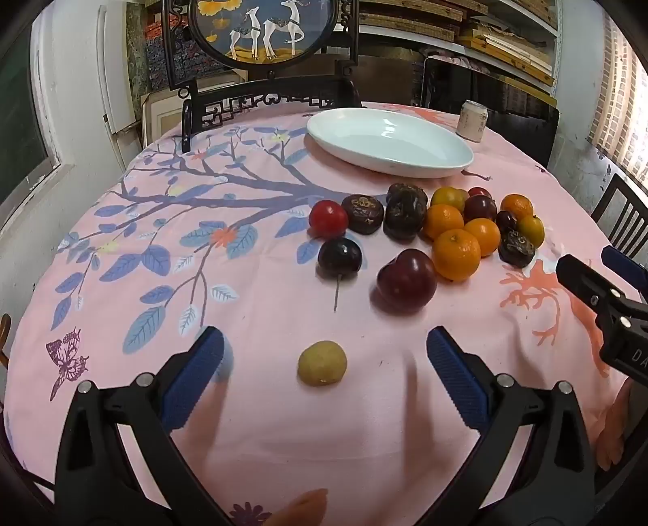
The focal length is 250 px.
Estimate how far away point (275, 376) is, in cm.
13.0
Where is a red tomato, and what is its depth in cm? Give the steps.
Position in the image: (327, 219)
Edges: (308, 219), (348, 219)
Apparent span = 348 - 308 = 40 px
Actual span ≈ 3.2 cm
Depth = focal length × actual span / apparent span = 250 × 3.2 / 40 = 20.0 cm
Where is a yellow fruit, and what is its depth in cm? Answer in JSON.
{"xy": [442, 218], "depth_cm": 19.2}
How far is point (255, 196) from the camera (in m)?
0.254
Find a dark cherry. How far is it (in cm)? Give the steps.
Position in the image: (340, 256)
Edges: (317, 257), (361, 256)
Apparent span = √((361 - 317)² + (257 - 256)²) = 44 px
Actual span ≈ 3.1 cm
Depth = focal length × actual span / apparent span = 250 × 3.1 / 44 = 17.6 cm
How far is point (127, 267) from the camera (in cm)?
18.2
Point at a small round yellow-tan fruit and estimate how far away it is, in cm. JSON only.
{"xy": [322, 362], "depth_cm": 11.9}
